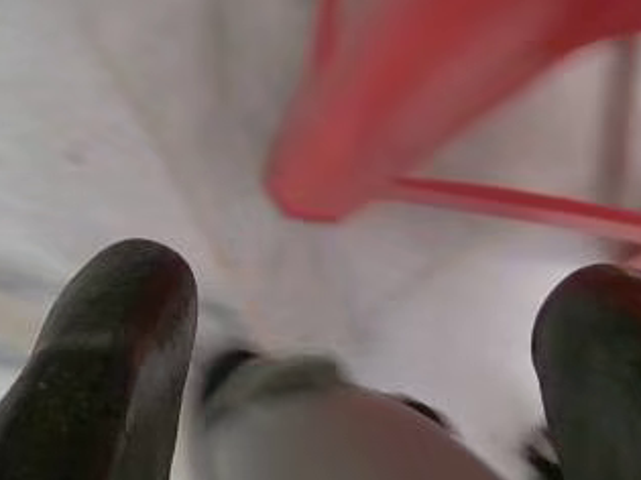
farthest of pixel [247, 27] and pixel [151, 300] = Pixel [247, 27]
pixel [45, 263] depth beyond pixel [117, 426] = 56 cm
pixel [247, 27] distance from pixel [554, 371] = 59 cm
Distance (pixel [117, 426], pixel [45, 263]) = 59 cm
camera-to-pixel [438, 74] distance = 33 cm
